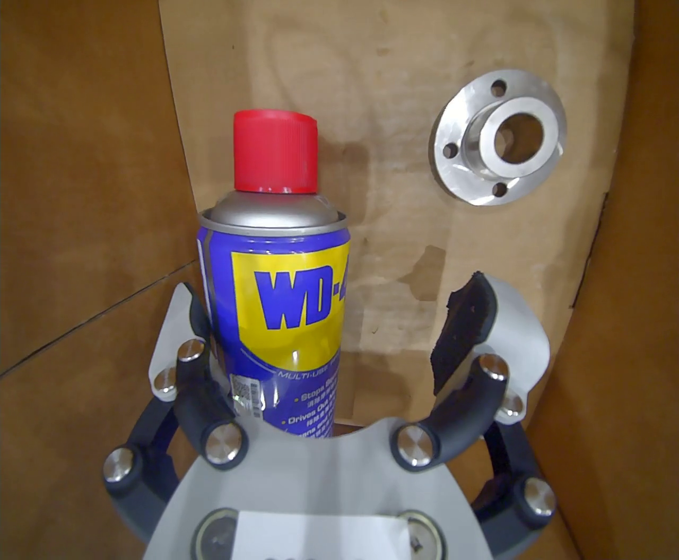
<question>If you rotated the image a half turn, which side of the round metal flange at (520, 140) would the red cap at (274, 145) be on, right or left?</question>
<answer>Right</answer>
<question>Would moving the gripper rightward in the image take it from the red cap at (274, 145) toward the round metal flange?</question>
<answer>Yes</answer>
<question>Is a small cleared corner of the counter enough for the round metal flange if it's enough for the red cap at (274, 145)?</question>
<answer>No</answer>
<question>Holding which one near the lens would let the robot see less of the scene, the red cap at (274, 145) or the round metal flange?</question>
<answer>The round metal flange</answer>
